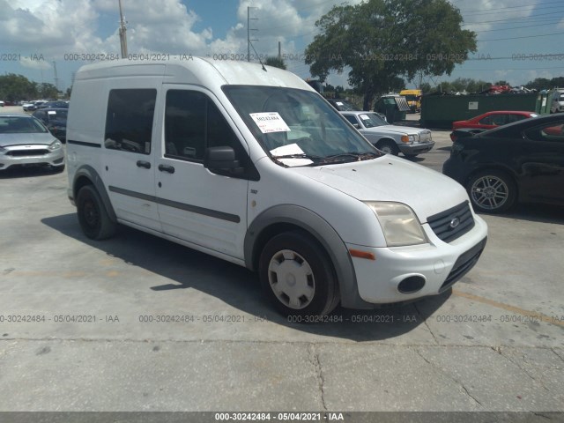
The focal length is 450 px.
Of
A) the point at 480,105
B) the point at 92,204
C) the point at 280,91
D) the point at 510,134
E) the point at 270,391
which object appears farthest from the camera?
the point at 480,105

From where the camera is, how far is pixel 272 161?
3617mm

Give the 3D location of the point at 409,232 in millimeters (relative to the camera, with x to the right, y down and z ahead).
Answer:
(906, 147, 3211)

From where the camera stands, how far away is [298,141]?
3.95 meters

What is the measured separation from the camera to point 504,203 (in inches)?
271

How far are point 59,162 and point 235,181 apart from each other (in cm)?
936

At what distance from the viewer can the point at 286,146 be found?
3816mm

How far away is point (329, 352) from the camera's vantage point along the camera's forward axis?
3.25 metres

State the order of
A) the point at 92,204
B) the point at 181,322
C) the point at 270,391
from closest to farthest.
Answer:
the point at 270,391, the point at 181,322, the point at 92,204

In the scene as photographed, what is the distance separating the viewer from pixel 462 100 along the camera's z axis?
26625 mm

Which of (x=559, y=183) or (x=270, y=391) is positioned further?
(x=559, y=183)

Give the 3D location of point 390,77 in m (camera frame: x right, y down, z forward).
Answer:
(8.14, -9.99, 33.75)

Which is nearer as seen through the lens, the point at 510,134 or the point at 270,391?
the point at 270,391

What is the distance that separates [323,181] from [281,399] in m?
1.54

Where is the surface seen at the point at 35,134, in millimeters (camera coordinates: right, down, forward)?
(-6283, -1967, 11508)

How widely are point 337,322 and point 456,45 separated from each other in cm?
3324

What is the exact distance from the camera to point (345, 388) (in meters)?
2.85

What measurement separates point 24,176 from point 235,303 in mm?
9409

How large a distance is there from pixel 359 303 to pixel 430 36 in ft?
106

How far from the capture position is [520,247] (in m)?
5.56

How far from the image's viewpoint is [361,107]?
41594 mm

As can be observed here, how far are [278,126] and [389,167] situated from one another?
105 centimetres

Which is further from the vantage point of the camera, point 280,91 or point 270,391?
point 280,91
